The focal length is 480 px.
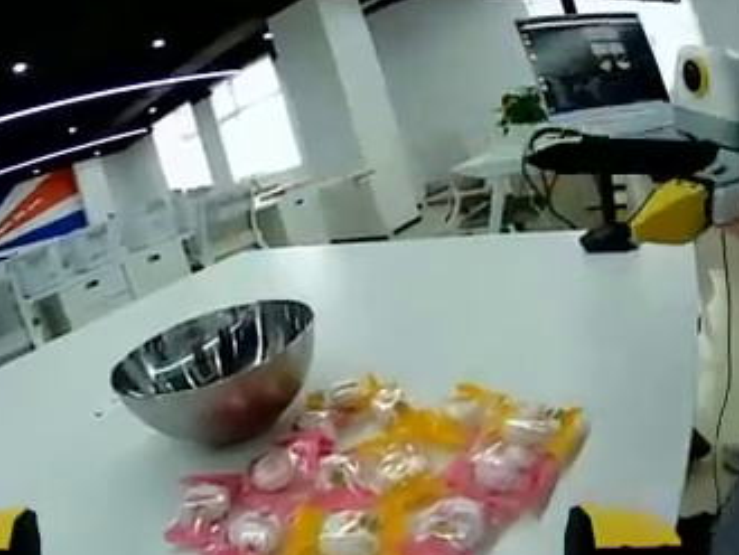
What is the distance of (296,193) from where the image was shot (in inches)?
131.98

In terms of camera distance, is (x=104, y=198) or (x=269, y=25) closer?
(x=269, y=25)

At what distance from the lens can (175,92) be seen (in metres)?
5.39

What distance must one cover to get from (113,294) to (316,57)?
10.160 ft

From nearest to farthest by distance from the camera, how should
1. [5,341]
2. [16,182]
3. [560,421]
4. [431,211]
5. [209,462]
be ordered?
[560,421]
[209,462]
[5,341]
[431,211]
[16,182]

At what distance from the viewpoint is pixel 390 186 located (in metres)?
4.56

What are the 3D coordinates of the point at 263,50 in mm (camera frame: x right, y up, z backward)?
(-1210, 2769, -5162)

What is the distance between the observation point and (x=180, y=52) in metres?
4.74

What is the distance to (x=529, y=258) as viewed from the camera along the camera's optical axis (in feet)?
2.32

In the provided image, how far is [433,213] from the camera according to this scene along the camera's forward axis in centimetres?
471.4

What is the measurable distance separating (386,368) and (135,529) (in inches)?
11.53

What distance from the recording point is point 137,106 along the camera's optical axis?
5.42 m

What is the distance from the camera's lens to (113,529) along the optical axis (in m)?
0.30

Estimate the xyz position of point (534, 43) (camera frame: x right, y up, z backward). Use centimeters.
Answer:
(36.2, 49.0, -87.2)

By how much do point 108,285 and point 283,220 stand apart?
1261 mm

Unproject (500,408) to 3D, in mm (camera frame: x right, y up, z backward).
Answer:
(106, -102, -355)

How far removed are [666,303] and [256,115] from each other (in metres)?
5.59

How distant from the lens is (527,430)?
1.001ft

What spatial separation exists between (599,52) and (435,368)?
846 mm

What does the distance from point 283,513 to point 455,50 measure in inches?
209.22

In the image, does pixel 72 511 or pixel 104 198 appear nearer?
pixel 72 511

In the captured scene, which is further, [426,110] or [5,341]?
[426,110]

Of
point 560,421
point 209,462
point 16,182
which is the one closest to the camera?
point 560,421
